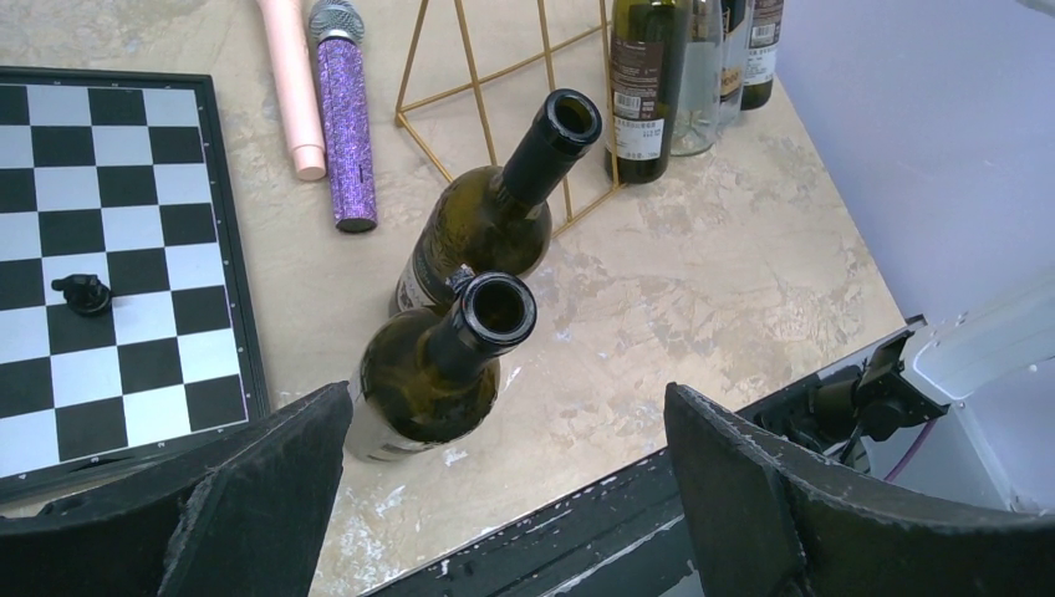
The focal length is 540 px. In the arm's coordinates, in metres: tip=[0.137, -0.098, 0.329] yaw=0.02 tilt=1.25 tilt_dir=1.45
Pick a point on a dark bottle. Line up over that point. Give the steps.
Dark bottle: at (429, 374)
Spot straight below the gripper: (407, 447)
Error right in the image ≈ 0.000 m
Error up in the image ≈ 0.028 m
Image right, in the arm's axes = (cos(yaw), sin(yaw)) = (cos(0.02), sin(0.02)) = (1.000, 0.020)
Image up, in the arm's axes = (-sin(yaw), cos(yaw)) = (-0.020, 1.000)
Move = error right × image right + error up × image up = 0.000 × (1.000, 0.020) + 0.028 × (-0.020, 1.000) = (-0.001, 0.028) m
New position = tip + move = (0.137, -0.098) + (-0.001, 0.028) = (0.136, -0.070) m
Distance to move = √((-0.001)² + 0.028²) = 0.028 m
Lined up to begin with (within 0.02 m)? 0.028 ≥ 0.02, so no
